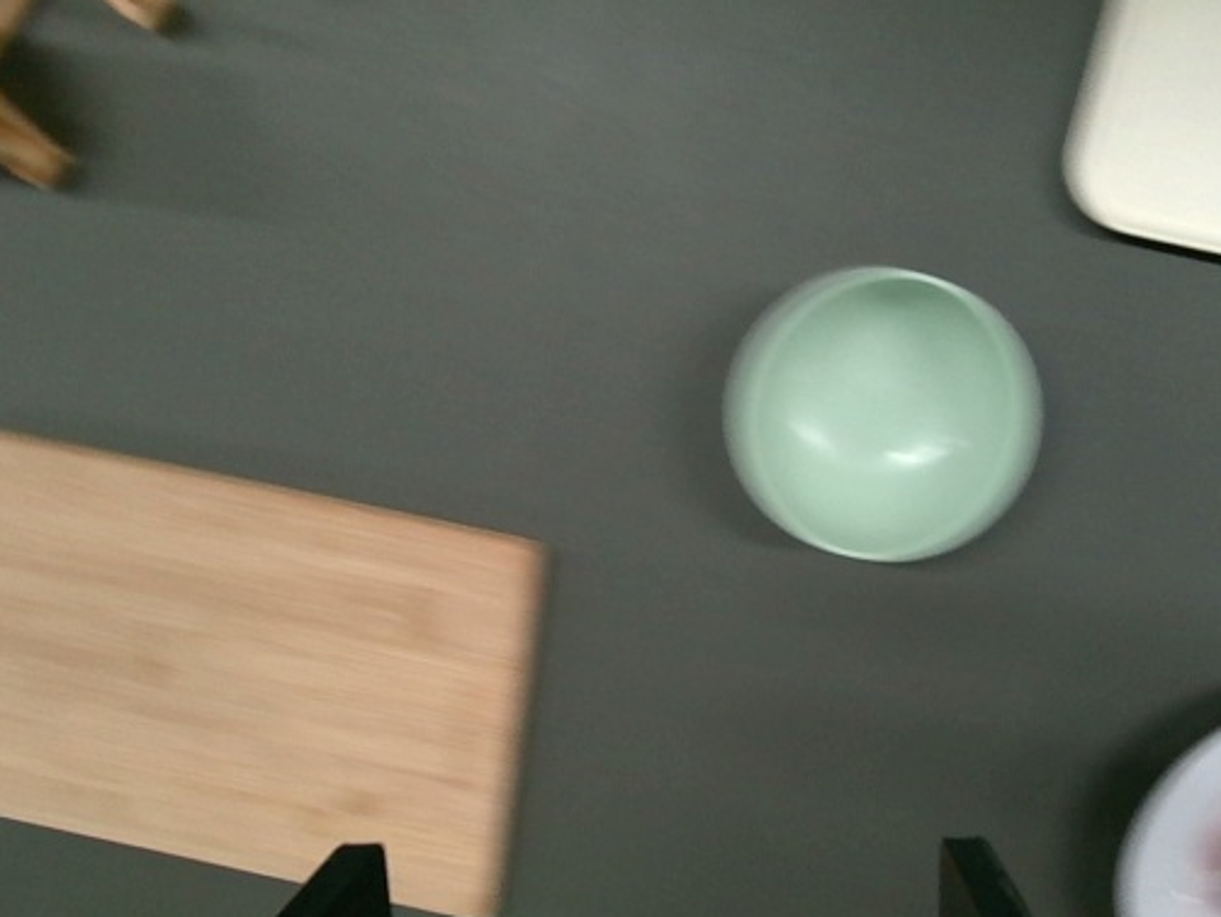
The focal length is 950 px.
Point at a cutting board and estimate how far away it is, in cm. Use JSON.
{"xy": [220, 670], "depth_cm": 53.6}
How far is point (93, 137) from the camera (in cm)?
48.5
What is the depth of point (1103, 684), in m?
0.510
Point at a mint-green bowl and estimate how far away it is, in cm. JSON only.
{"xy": [884, 412], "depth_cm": 47.5}
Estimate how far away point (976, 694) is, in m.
0.516
